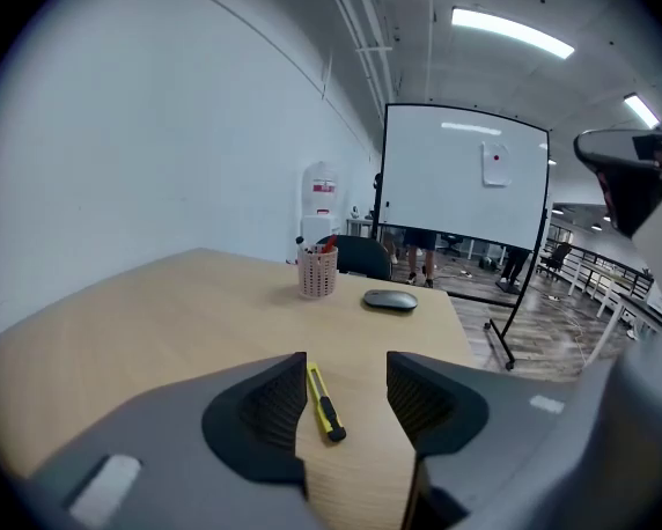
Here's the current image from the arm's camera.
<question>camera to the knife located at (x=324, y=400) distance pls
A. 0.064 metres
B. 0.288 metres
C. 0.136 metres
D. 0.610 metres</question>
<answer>C. 0.136 metres</answer>
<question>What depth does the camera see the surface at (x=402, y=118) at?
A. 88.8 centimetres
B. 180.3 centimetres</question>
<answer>A. 88.8 centimetres</answer>
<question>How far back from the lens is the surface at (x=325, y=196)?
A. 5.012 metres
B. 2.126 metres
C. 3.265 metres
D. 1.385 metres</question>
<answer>D. 1.385 metres</answer>
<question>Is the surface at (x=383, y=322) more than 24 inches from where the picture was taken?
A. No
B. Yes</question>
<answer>A. No</answer>
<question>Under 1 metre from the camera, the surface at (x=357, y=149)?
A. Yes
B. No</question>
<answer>B. No</answer>
